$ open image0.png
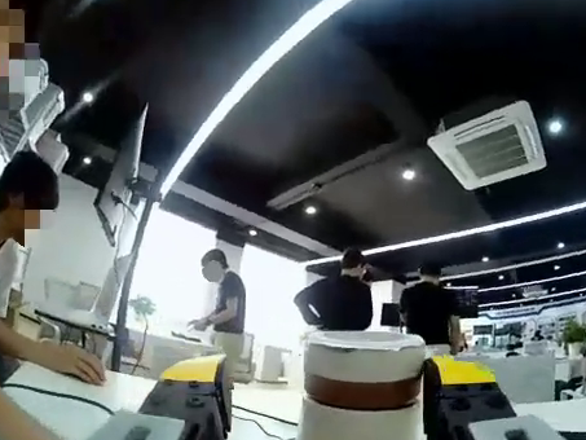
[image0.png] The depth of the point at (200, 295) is 15.0 ft.
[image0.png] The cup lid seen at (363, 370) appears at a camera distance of 0.3 ft.
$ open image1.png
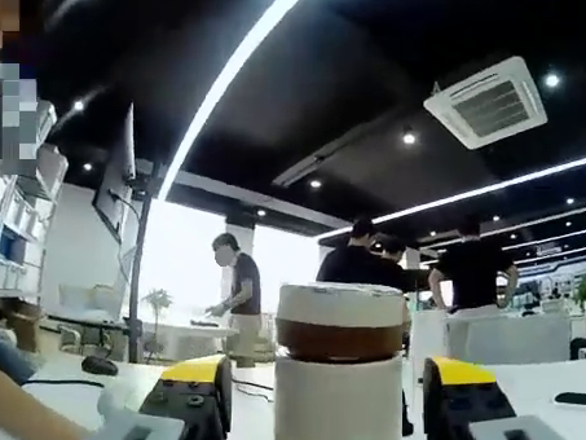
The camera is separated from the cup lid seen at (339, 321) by 0.3 ft.
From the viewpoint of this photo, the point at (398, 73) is 6.7 ft away.
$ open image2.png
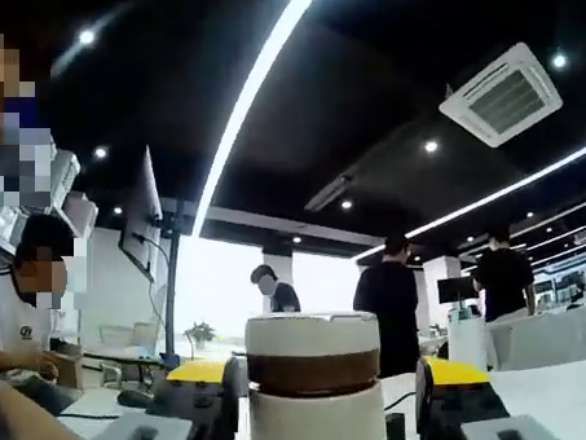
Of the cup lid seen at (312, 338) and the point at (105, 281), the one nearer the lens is the cup lid seen at (312, 338).
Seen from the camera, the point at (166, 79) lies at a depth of 6.8 ft.
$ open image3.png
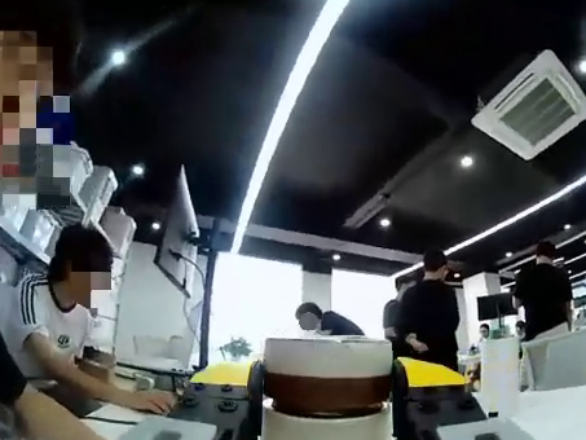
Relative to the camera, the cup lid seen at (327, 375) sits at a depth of 0.3 ft.
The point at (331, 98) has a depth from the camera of 7.3 ft.
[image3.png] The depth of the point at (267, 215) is 13.3 ft.
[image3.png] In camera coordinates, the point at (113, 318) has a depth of 9.4 ft.
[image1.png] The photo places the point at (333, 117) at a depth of 8.9 ft.
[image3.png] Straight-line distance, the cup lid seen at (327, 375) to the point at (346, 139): 8.9 ft.
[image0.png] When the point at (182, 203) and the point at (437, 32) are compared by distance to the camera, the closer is the point at (437, 32).
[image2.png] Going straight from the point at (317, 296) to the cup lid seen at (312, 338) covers 16.9 ft.
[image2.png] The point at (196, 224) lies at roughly 12.8 ft from the camera.
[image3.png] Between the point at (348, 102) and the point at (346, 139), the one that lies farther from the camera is the point at (346, 139).
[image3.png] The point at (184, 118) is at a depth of 8.2 ft.
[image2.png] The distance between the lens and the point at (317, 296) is 16.5 ft.
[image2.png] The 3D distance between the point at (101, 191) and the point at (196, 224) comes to 5.7 ft.
